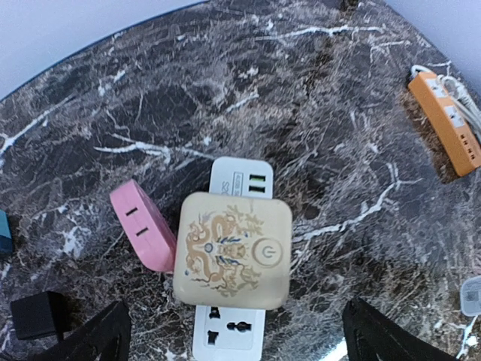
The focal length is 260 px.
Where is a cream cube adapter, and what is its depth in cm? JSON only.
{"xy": [233, 256], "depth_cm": 11.8}
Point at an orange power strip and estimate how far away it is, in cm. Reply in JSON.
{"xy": [453, 131], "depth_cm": 25.3}
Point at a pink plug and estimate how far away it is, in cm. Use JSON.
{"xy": [149, 233], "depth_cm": 12.5}
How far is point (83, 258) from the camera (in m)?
0.193
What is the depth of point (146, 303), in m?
0.186
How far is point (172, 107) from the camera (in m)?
0.255
